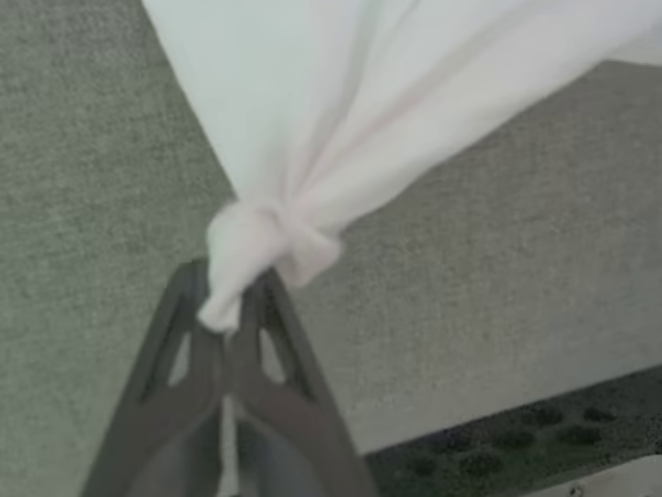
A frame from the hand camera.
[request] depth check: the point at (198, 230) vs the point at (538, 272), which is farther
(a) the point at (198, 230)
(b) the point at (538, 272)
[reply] (b)
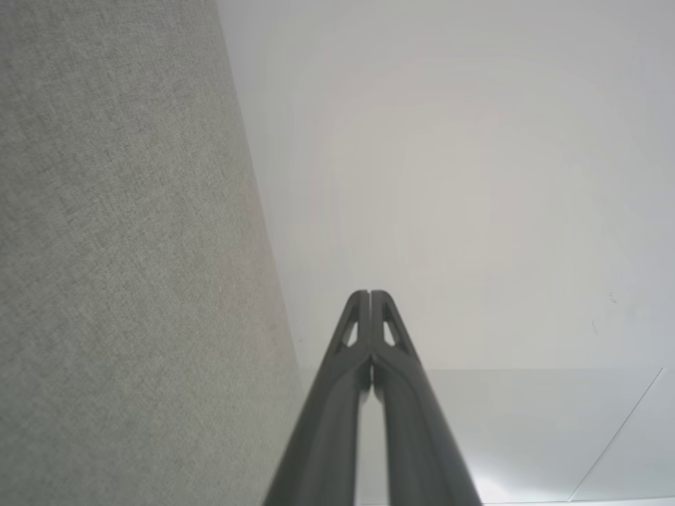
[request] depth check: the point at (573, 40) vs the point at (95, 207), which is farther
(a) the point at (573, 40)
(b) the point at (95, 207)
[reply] (a)
